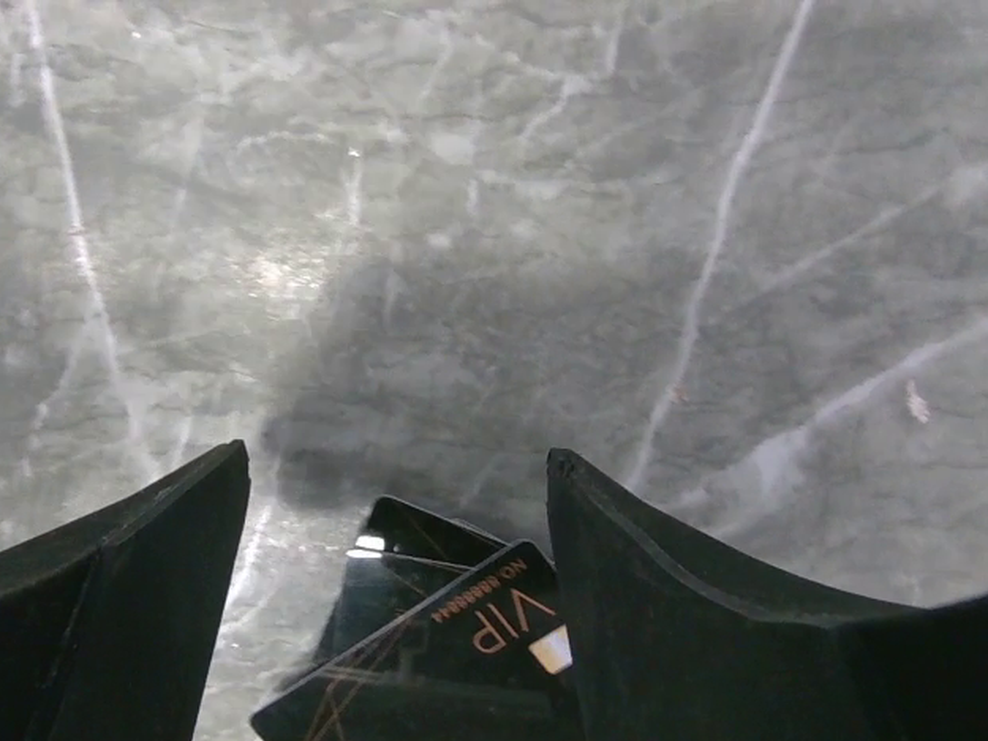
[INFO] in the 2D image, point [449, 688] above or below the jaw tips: below
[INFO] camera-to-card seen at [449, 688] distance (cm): 16
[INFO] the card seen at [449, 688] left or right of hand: right
